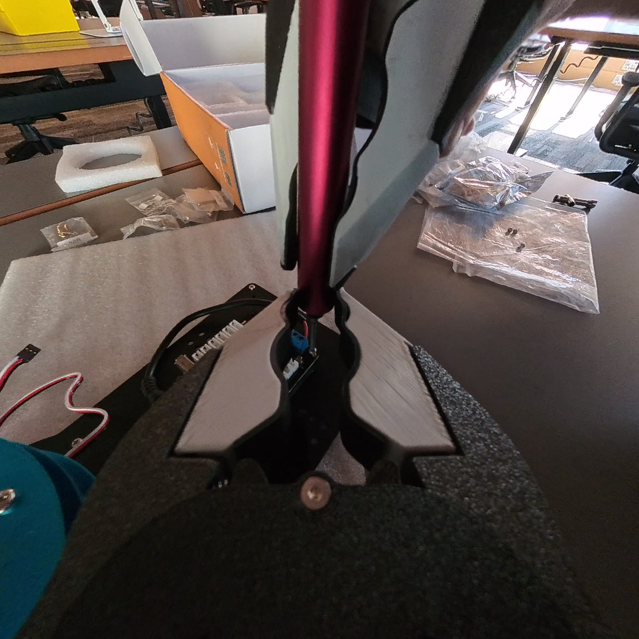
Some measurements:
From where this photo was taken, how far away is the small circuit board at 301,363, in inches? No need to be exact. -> 7 inches.
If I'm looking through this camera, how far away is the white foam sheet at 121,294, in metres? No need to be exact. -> 0.23 metres.
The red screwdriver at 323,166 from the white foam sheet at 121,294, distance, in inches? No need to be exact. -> 9 inches.
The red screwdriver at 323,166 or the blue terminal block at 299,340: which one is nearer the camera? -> The red screwdriver.
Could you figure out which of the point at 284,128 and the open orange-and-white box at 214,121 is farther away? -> The open orange-and-white box at 214,121.
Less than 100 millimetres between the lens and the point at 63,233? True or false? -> False.
